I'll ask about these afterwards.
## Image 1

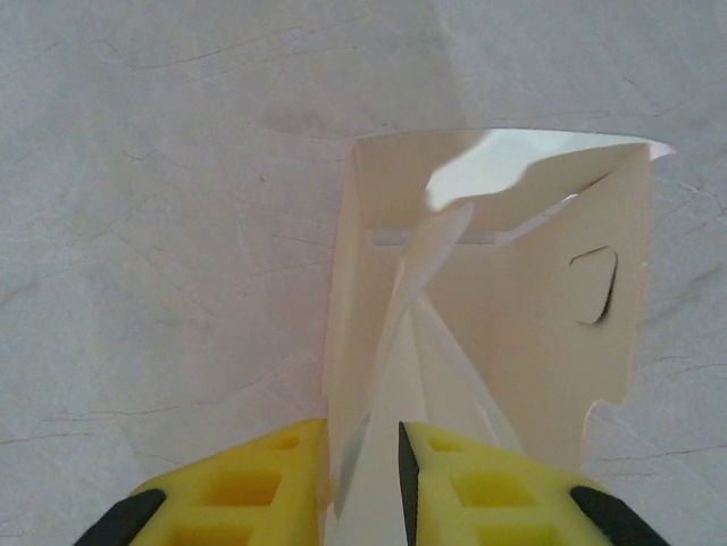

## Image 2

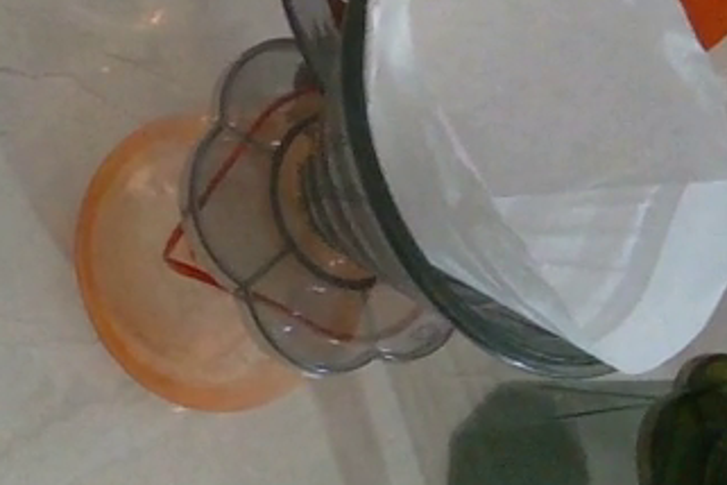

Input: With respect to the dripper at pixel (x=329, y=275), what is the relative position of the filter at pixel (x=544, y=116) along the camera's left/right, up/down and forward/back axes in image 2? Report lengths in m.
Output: right 0.053 / up 0.041 / back 0.016
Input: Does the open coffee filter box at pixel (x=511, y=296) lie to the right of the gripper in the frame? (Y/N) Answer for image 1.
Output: Y.
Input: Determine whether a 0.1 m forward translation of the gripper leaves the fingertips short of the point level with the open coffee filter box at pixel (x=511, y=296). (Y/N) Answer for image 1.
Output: N.
